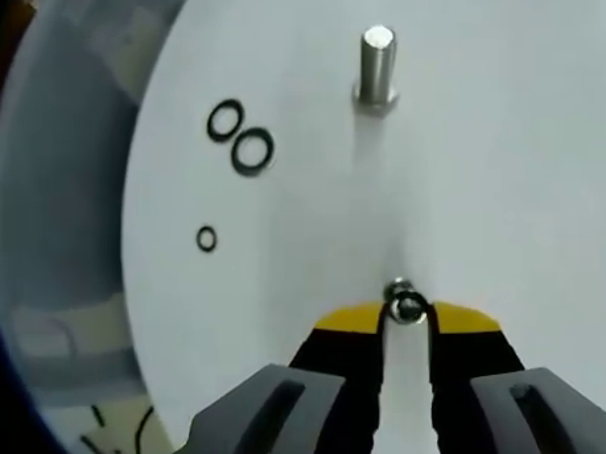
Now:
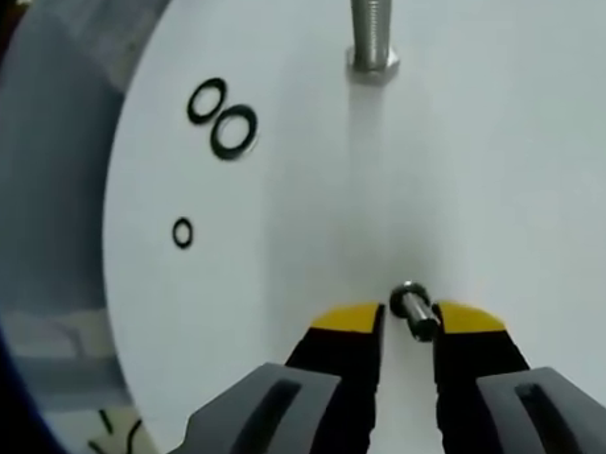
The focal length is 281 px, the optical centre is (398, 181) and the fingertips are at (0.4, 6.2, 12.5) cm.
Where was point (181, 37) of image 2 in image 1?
[193, 51]
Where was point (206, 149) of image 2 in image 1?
[226, 165]
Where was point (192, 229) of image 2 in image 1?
[216, 235]
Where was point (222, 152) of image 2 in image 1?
[242, 169]
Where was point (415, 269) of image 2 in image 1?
[410, 273]
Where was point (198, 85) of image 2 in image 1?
[216, 104]
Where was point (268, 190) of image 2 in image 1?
[284, 204]
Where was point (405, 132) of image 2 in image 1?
[404, 154]
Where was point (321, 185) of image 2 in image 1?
[330, 201]
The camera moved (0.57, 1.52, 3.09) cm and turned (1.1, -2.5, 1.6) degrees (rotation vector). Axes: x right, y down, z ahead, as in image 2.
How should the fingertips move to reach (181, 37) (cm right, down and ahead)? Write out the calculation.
Same point in image 1: (193, 51)
Lens distortion: too large to triangulate
Depth ≈ 16.2 cm
Right of the camera ≈ -18.7 cm
Down from the camera ≈ -12.4 cm
Offset = (right, down, depth) - fingertips = (-18.7, -12.4, 16.2) - (0.4, 6.2, 12.5) = (-19.1, -18.6, 3.7) cm
Between the fingers? no
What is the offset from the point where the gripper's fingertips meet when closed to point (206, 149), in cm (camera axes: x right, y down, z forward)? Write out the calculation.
Same point in image 1: (226, 165)
Lens distortion: too large to triangulate
Depth ≈ 14.1 cm
Right of the camera ≈ -11.7 cm
Down from the camera ≈ -1.9 cm
Offset = (right, down, depth) - fingertips = (-11.7, -1.9, 14.1) - (0.4, 6.2, 12.5) = (-12.1, -8.1, 1.6) cm
Between the fingers? no
